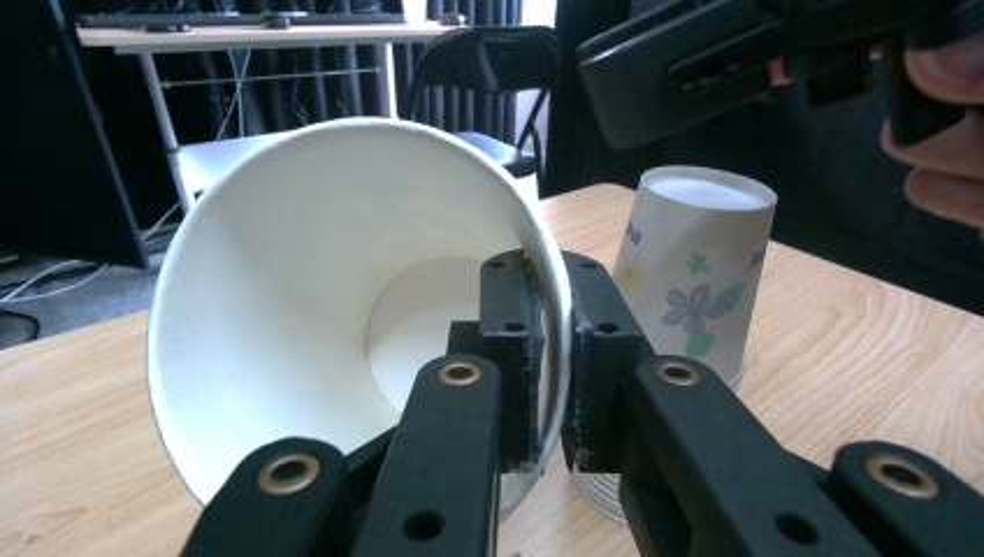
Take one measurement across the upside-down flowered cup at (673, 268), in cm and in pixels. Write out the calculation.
Physical size ~ 5.6 cm
Opposite edges: (616, 257), (757, 285)
Size in the image = sqrt((757 - 616)**2 + (285 - 257)**2) = 144 px
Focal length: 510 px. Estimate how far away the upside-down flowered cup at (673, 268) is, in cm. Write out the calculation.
Depth = focal length * physical size / size in the image = 510 * 5.6 / 144 = 19.8 cm
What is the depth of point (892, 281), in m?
1.177
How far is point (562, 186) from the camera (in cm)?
169.3
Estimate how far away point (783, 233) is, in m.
1.345
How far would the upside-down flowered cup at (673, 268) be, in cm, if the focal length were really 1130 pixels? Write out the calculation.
Depth = focal length * physical size / size in the image = 1130 * 5.6 / 144 = 43.9 cm
